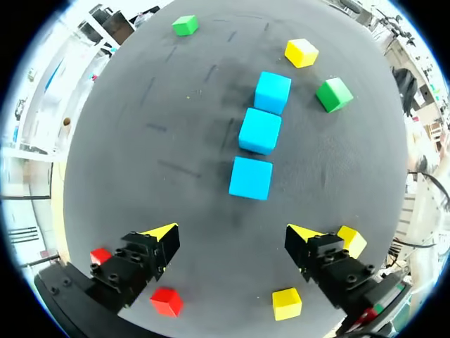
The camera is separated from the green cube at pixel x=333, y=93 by 4.4 inches.
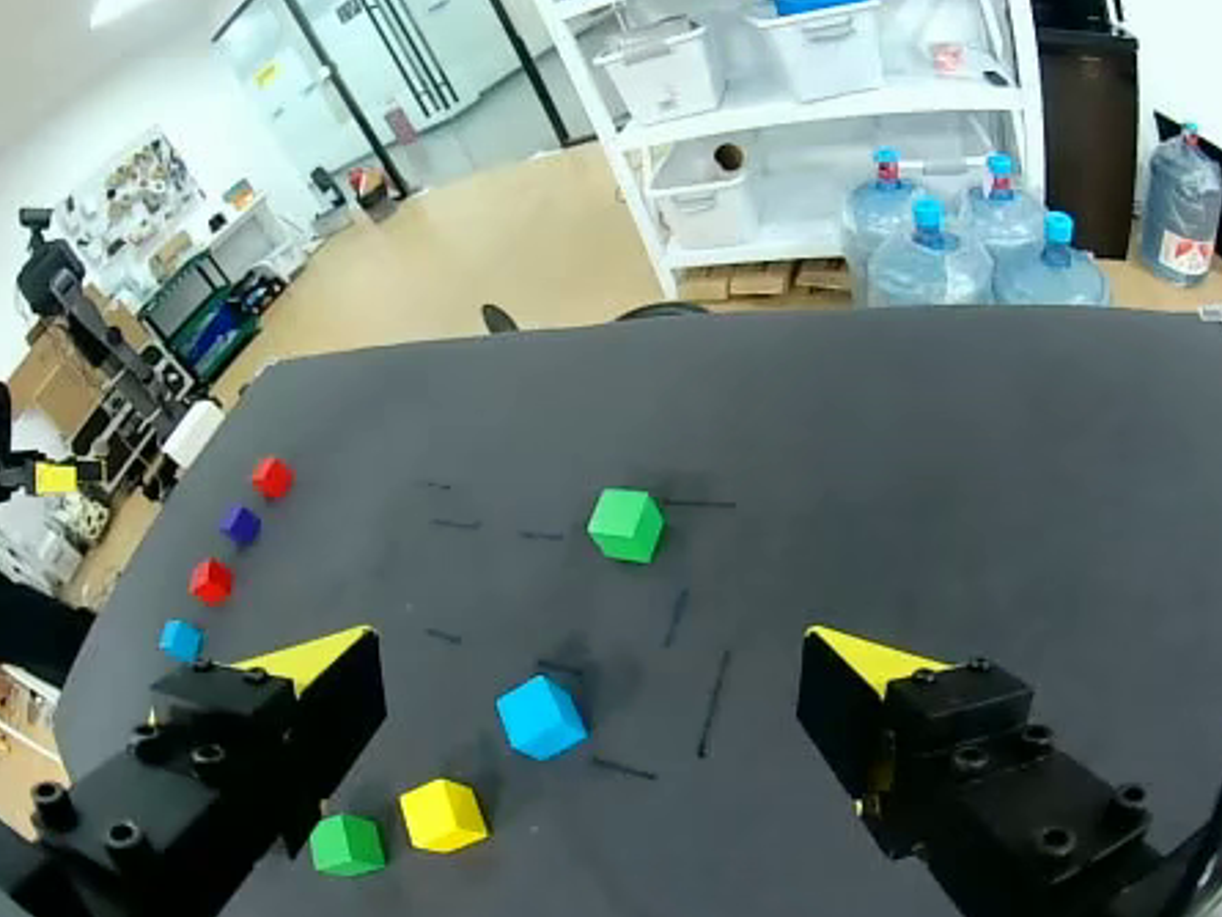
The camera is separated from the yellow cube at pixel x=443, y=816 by 9.1 inches.
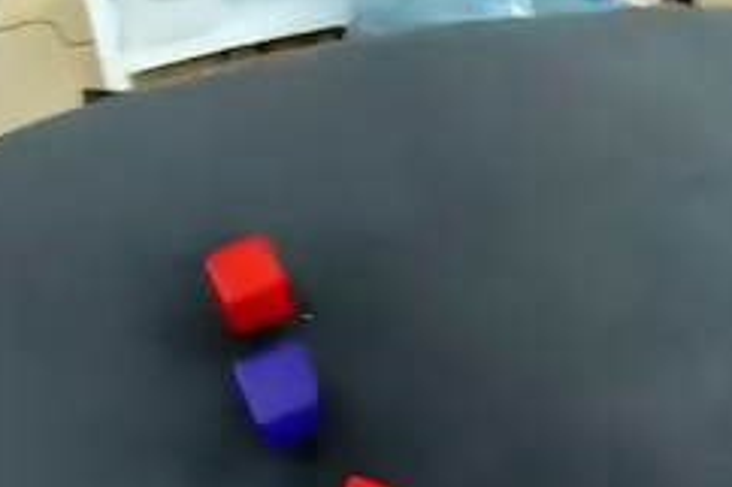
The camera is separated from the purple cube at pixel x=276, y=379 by 10.0 inches.
